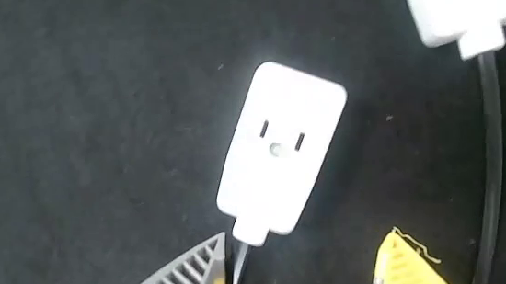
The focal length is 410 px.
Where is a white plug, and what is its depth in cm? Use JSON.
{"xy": [293, 108], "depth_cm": 12.9}
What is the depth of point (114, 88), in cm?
16.1
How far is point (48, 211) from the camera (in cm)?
17.1
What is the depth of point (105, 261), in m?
0.169
